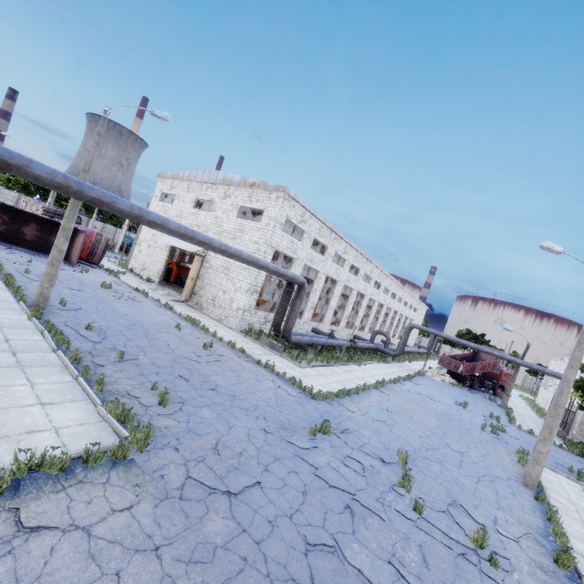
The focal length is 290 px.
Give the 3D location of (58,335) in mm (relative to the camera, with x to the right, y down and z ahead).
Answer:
(-8196, 1524, 10266)

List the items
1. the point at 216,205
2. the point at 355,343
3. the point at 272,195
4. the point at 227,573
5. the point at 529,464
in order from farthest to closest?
the point at 355,343
the point at 216,205
the point at 272,195
the point at 529,464
the point at 227,573

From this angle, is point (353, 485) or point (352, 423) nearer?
point (353, 485)

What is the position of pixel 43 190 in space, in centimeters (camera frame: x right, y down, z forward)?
(-5083, -2080, 5969)

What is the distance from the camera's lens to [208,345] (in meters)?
15.2

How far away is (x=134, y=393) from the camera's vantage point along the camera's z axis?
27.7 ft

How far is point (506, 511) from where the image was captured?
9.48m

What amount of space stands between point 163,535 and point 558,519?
1250cm

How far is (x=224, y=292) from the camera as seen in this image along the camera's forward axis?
2361cm

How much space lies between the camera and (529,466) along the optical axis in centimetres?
1211

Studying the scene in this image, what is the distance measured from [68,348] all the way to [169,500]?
7.03 metres

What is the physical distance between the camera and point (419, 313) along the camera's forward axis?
6894 cm

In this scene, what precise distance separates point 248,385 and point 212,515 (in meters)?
6.82

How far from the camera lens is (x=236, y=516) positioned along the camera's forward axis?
220 inches

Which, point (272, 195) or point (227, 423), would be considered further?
point (272, 195)

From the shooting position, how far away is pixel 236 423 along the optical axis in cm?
891

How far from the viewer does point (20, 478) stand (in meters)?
4.81

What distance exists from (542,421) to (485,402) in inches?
301

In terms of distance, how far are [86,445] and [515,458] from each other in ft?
63.3

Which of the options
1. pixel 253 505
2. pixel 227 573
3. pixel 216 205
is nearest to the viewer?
pixel 227 573

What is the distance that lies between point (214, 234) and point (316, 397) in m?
17.6

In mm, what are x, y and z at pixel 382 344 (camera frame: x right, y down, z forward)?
(12855, 7429, 41344)

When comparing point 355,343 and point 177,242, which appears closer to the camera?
point 177,242
